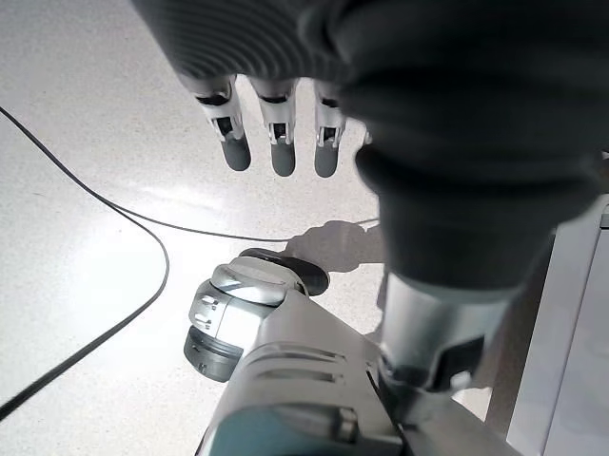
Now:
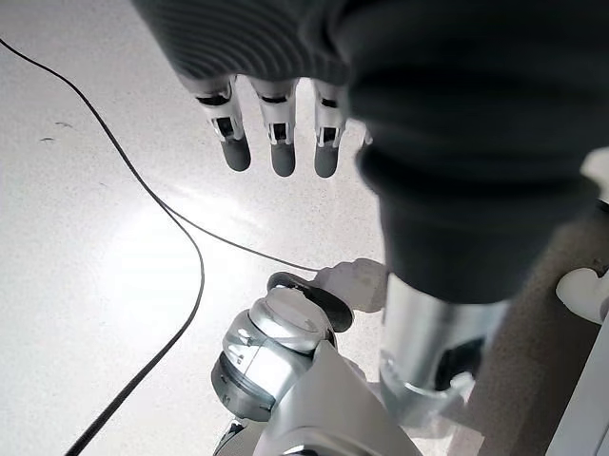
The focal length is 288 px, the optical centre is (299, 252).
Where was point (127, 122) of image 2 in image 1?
[50, 122]
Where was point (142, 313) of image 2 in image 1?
[113, 319]
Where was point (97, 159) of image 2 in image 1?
[25, 168]
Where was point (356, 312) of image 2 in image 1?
[331, 273]
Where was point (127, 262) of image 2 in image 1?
[85, 271]
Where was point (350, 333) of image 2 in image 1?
[328, 294]
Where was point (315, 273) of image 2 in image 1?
[285, 243]
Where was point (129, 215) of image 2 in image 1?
[75, 221]
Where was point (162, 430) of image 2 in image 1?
[162, 429]
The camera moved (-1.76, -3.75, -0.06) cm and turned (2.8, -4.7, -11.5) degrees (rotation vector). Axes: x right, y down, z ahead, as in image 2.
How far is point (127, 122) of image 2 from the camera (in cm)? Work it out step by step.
Match in image 1: (50, 122)
Lens distortion: small
Without the rotation = (50, 122) rotated by (-2.8, 4.7, 11.5) degrees = (120, 105)
Disparity in y = 105 - 122 = -17 px
Pixels from centre = 105 - 252 = -147 px
Depth = (focal length * move down - pixels from centre * move ahead) / disparity = (288 * (-3.75) - (-147) * (-0.06)) / (-17) = (-1080 - 8.82) / (-17) = -1088.82 / (-17) = 64.0 cm
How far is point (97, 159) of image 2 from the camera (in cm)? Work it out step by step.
Match in image 1: (25, 168)
Lens distortion: small
Without the rotation = (25, 168) rotated by (-2.8, 4.7, 11.5) degrees = (89, 142)
Disparity in y = 142 - 159 = -17 px
Pixels from centre = 142 - 252 = -110 px
Depth = (focal length * move down - pixels from centre * move ahead) / disparity = (288 * (-3.75) - (-110) * (-0.06)) / (-17) = (-1080 - 6.6) / (-17) = -1086.6 / (-17) = 63.9 cm
